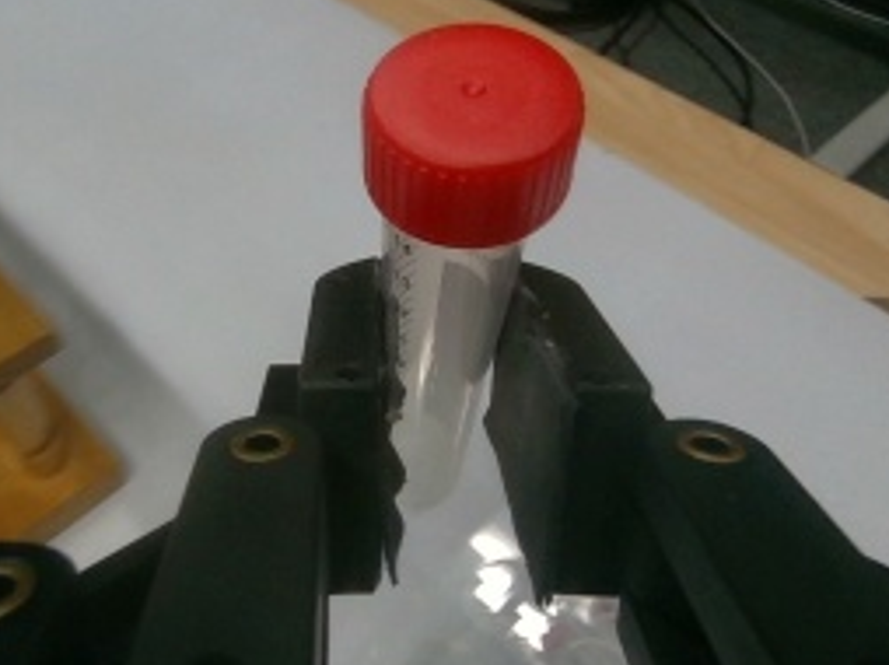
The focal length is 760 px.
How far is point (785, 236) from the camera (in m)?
0.368
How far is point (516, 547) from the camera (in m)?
0.247
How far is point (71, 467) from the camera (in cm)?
24.8
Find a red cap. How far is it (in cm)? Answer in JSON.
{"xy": [474, 103], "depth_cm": 5.6}
